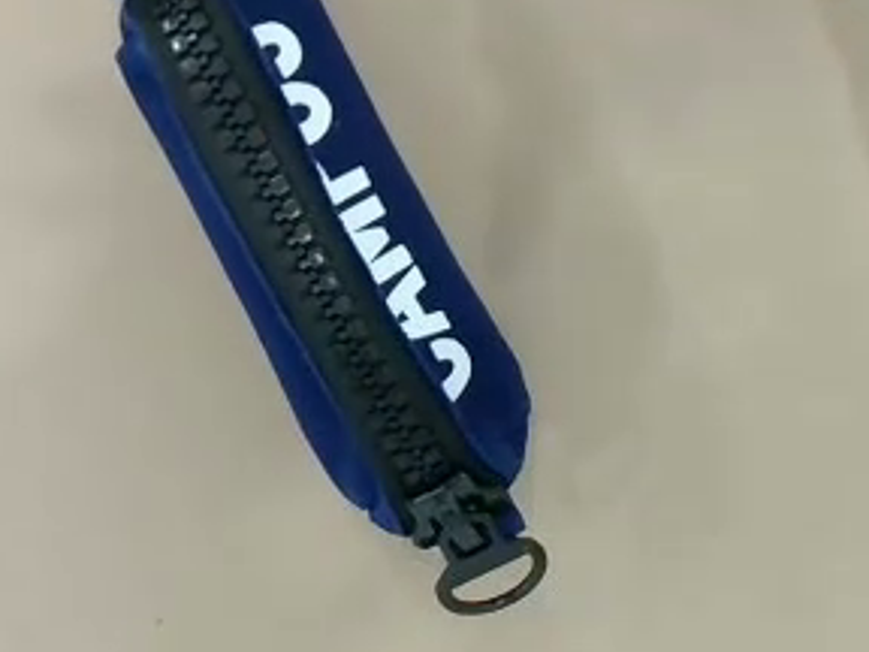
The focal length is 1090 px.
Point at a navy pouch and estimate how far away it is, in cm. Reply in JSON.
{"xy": [402, 381], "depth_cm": 31.9}
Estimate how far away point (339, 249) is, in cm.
30.8
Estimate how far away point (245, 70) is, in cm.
30.0
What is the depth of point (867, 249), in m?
0.420
